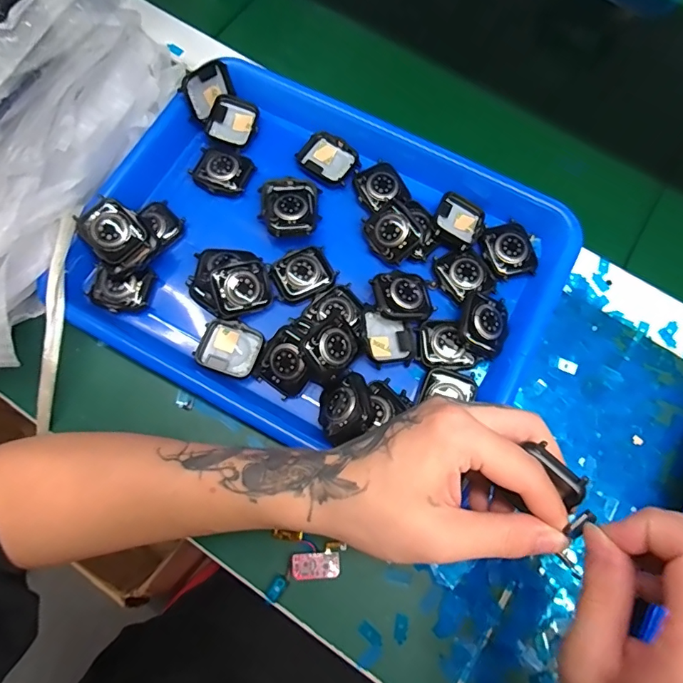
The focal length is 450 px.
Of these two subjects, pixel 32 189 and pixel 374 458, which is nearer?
pixel 374 458

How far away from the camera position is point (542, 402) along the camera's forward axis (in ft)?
1.066

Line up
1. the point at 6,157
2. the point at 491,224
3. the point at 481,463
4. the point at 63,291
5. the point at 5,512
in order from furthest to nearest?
the point at 491,224
the point at 63,291
the point at 6,157
the point at 5,512
the point at 481,463

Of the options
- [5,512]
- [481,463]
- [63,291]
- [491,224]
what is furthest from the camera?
[491,224]

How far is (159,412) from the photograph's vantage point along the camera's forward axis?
1.063 ft

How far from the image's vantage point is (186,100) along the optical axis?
35.6 cm

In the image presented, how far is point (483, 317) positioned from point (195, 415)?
21.7 cm

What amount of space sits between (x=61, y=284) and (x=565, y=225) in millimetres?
364

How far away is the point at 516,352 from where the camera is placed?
1.022ft

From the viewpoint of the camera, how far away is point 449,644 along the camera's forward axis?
286 millimetres

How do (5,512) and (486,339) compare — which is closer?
(5,512)

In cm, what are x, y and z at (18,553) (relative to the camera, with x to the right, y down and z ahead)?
(-18.1, 11.9, 25.3)

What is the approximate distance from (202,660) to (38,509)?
253mm

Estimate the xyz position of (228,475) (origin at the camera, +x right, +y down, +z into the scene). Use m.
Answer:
(-0.058, 0.069, 0.232)

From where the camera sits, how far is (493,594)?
11.56 inches

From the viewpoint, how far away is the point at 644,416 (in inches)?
12.76

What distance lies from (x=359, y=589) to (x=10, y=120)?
14.14 inches

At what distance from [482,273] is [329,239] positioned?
0.119m

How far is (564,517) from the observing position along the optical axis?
0.683 feet

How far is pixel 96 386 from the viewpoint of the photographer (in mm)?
324

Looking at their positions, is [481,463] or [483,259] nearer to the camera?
[481,463]

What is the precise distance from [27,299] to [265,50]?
31.3cm

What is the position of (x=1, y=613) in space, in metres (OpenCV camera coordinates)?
(-0.187, 0.150, 0.249)
